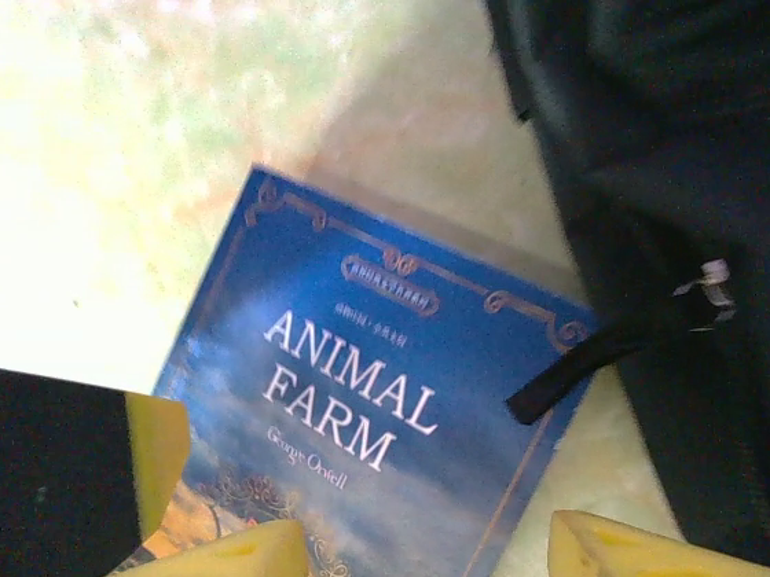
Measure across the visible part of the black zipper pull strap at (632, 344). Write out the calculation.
Real span ~ 5.6 cm
Edges: (517, 418), (725, 285)
Span in pixels = sqrt((725 - 517)**2 + (418 - 285)**2) = 247 px
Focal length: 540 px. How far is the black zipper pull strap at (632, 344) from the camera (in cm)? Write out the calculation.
Depth = focal length * real span / span in pixels = 540 * 5.6 / 247 = 12.2 cm
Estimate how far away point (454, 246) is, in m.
0.191
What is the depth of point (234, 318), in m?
0.202
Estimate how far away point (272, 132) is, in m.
0.223
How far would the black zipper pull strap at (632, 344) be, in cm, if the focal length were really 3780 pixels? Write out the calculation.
Depth = focal length * real span / span in pixels = 3780 * 5.6 / 247 = 85.7 cm
